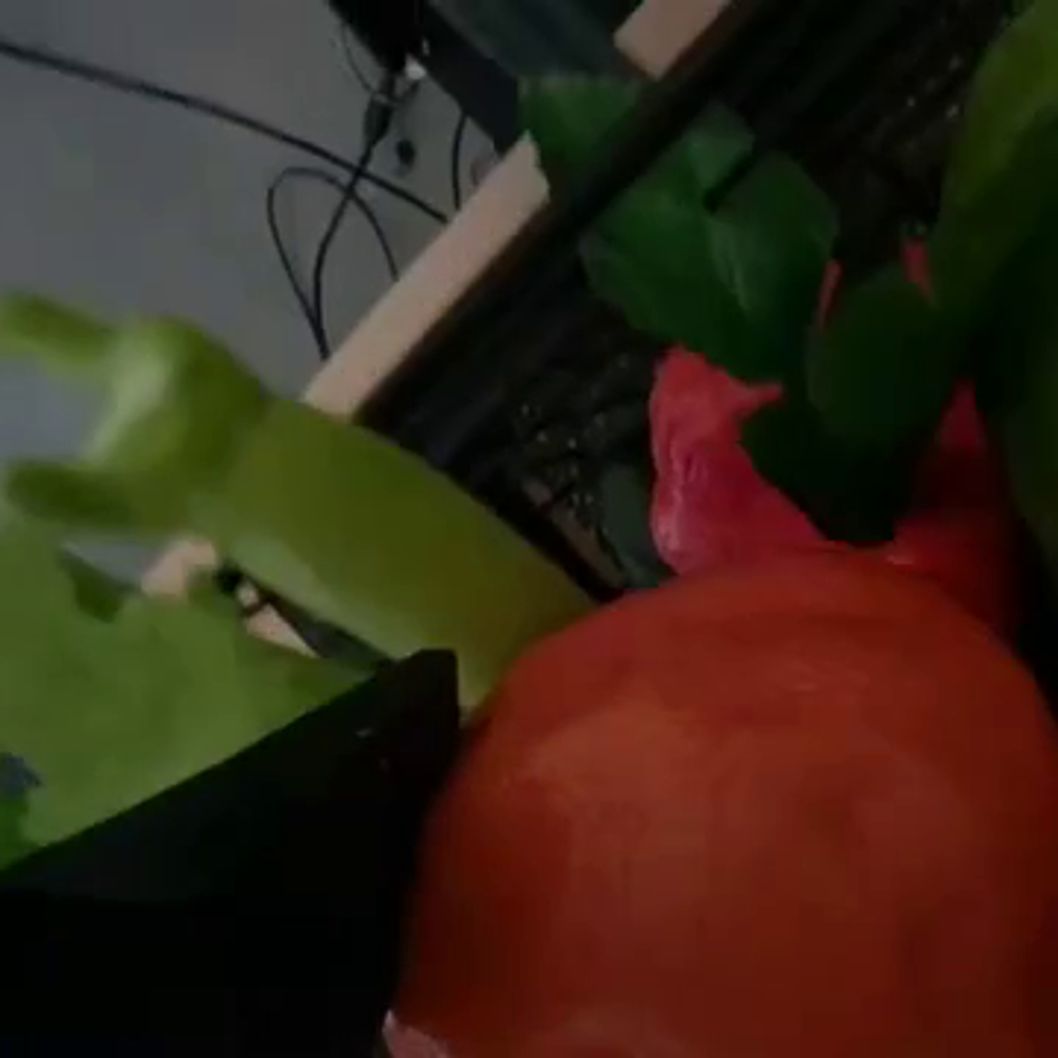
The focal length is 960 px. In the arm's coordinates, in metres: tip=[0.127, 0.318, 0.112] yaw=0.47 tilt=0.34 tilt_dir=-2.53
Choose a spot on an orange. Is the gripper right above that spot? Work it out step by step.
Orange: pixel (765, 862)
Where the gripper would land: (752, 703)
Error right in the image ≈ 0.010 m
Error up in the image ≈ 0.012 m (measured parallel to the ground, though from here the point appears below the landing spot)
Image right, in the arm's axes = (cos(yaw), sin(yaw)) = (cos(0.47), sin(0.47)) = (0.892, 0.453)
Image up, in the arm's axes = (-sin(yaw), cos(yaw)) = (-0.453, 0.892)
Move = error right × image right + error up × image up = 0.010 × (0.892, 0.453) + 0.012 × (-0.453, 0.892) = (0.003, 0.015) m
Target = tip + move = (0.127, 0.318) + (0.003, 0.015) = (0.130, 0.333) m
Length of the move = √(0.003² + 0.015²) = 0.015 m
Lined up (within 0.02 m)? 0.015 < 0.02, so yes
